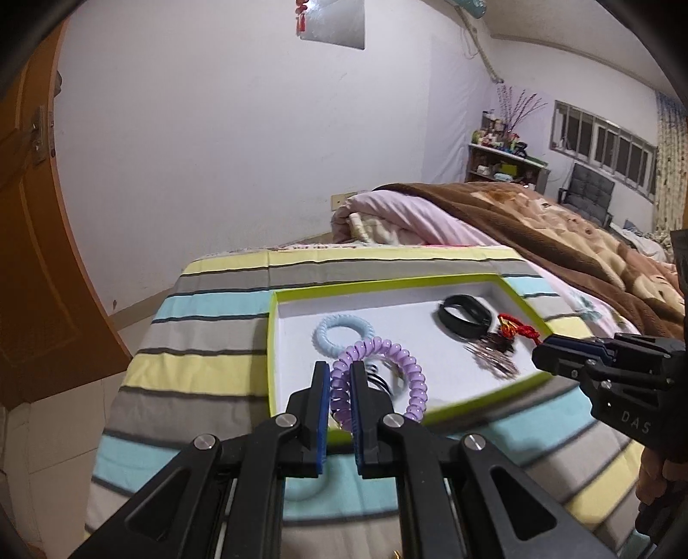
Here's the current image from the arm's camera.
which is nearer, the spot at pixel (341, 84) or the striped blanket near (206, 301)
The striped blanket near (206, 301) is in front.

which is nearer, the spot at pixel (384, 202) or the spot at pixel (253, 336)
The spot at pixel (253, 336) is in front.

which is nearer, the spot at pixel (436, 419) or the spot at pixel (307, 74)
The spot at pixel (436, 419) is in front.

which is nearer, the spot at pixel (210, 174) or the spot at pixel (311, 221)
The spot at pixel (210, 174) is in front.

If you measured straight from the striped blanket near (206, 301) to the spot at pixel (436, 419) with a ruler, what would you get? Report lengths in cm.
About 28.0 cm.

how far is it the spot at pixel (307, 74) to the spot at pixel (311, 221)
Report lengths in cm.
80.4 cm or so.

